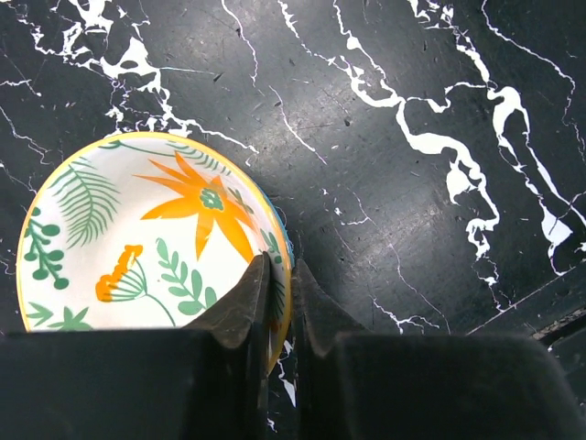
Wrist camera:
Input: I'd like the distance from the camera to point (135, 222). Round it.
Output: Looking through the camera, point (135, 222) is about 19 centimetres away.
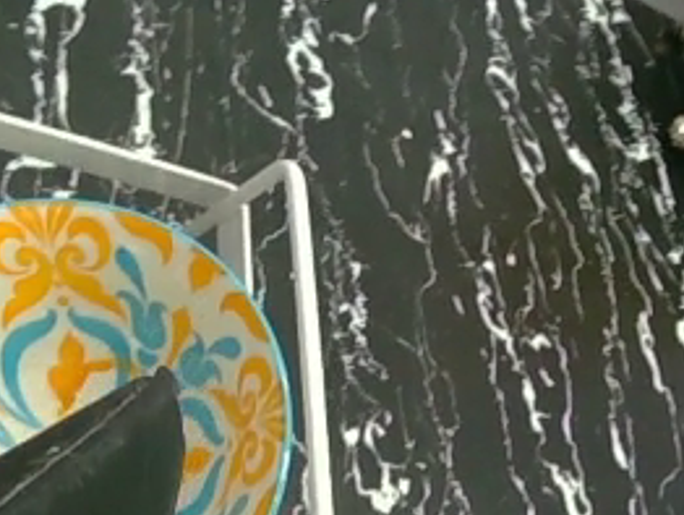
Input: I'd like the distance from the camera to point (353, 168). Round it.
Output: Looking through the camera, point (353, 168) is about 50 centimetres away.
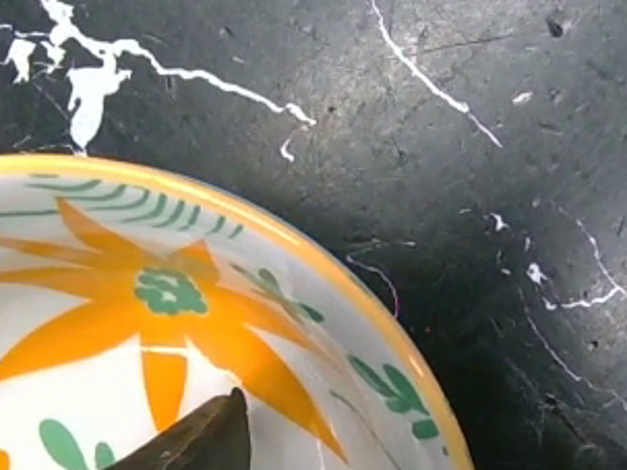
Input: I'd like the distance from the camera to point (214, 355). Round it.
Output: Looking through the camera, point (214, 355) is about 15 centimetres away.
